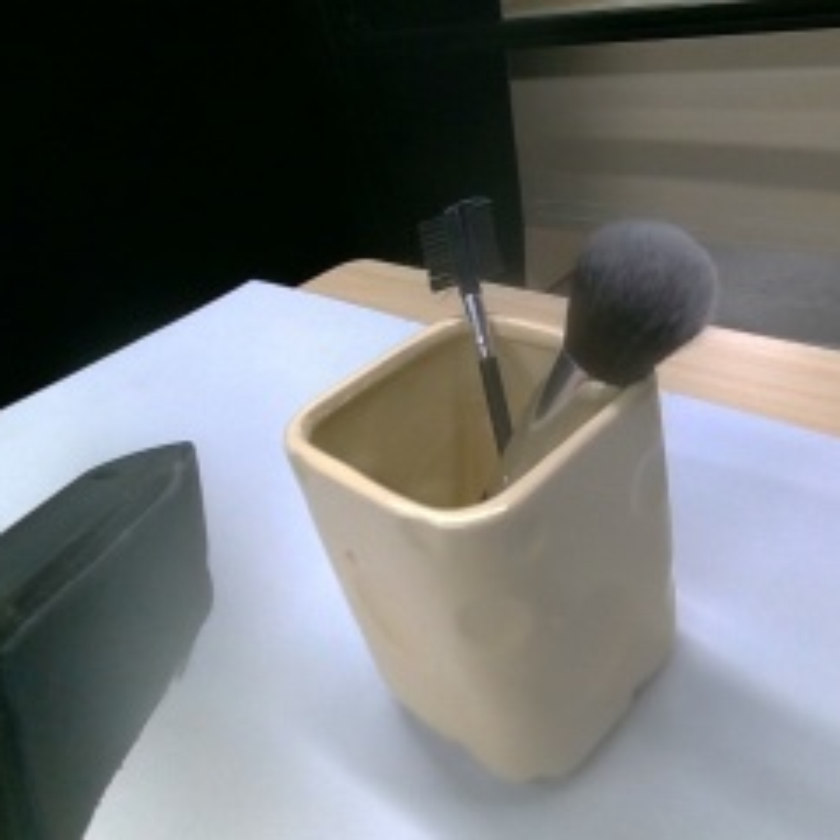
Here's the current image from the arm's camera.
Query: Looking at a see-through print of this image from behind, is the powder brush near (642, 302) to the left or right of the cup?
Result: left
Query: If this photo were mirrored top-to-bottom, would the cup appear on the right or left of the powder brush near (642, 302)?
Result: left
